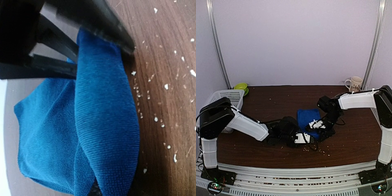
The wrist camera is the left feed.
The lateral and vertical move bringing the gripper in line with the towel near 106,118 is 0.5 cm to the left and 4.8 cm up.
